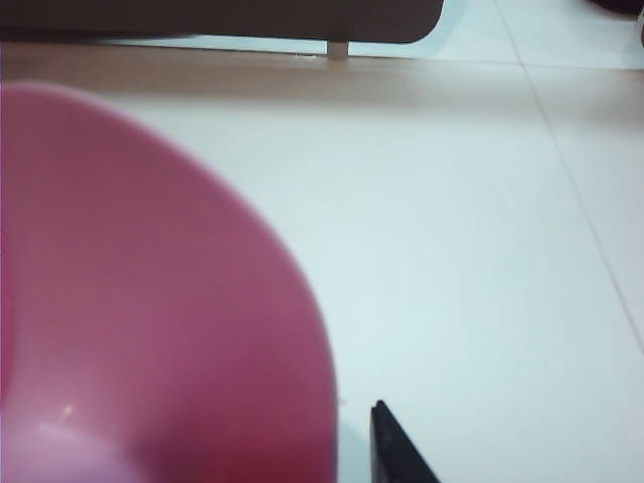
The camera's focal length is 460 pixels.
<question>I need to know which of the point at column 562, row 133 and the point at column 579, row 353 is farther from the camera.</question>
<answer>the point at column 562, row 133</answer>
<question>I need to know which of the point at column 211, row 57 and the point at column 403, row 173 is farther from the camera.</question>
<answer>the point at column 211, row 57</answer>
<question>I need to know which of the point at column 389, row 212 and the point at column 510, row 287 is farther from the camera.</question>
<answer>the point at column 389, row 212</answer>
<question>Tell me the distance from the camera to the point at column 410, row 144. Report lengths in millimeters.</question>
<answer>405 mm</answer>
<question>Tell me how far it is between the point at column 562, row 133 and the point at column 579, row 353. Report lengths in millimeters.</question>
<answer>231 mm</answer>
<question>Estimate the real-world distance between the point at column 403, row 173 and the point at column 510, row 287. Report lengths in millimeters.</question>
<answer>129 mm</answer>
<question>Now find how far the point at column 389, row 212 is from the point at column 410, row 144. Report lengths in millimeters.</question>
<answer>90 mm</answer>
